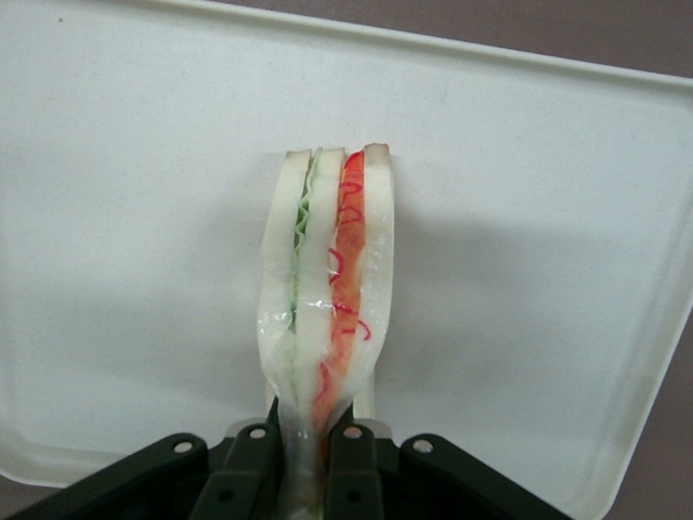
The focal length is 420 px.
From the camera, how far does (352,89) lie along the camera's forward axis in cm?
19.5

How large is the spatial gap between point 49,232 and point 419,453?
0.212 m

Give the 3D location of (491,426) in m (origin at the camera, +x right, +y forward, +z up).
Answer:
(0.083, 0.247, -0.095)

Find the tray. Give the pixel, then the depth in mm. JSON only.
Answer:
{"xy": [130, 217], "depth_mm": 211}

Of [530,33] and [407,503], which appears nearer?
[407,503]

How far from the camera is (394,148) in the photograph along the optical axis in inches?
7.98

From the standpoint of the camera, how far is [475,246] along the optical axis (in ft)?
0.710

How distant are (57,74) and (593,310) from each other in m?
0.291

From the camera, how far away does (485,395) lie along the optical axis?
241 mm

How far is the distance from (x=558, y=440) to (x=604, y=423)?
0.029 m

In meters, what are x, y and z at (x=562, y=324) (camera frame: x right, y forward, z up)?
(0.116, 0.229, -0.032)

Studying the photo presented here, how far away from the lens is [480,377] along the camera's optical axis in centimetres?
23.8

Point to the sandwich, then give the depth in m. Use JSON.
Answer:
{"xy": [330, 304], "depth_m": 0.131}

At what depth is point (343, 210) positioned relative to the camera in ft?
0.483

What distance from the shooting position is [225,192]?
20.8 cm

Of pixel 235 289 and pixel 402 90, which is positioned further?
pixel 235 289

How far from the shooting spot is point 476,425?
0.247 metres

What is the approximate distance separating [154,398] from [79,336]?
0.175 ft

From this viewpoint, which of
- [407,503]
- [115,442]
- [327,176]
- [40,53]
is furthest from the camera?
[115,442]
